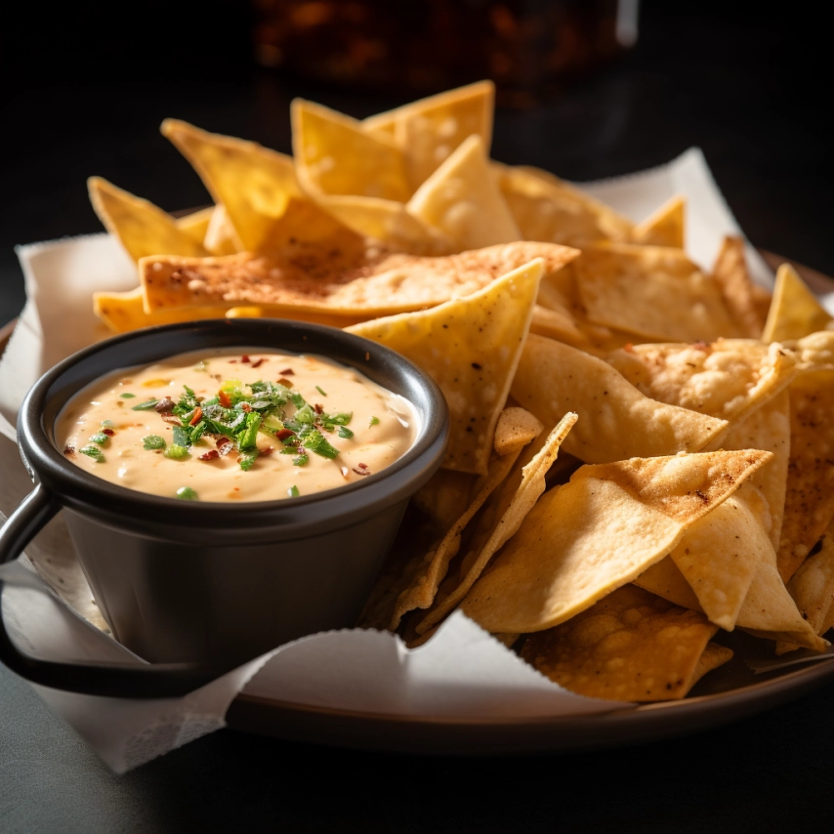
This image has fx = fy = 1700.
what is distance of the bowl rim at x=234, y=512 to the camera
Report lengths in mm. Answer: Roughly 309 millimetres.
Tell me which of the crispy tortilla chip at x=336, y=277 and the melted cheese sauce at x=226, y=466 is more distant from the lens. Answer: The crispy tortilla chip.
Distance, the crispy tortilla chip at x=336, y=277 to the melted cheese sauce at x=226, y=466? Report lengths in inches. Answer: Roughly 3.9 inches.
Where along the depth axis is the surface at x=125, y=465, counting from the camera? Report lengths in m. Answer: Roughly 0.325 metres.
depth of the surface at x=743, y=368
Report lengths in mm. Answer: Roughly 374 millimetres.
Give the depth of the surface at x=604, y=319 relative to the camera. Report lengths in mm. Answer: Roughly 417 millimetres.
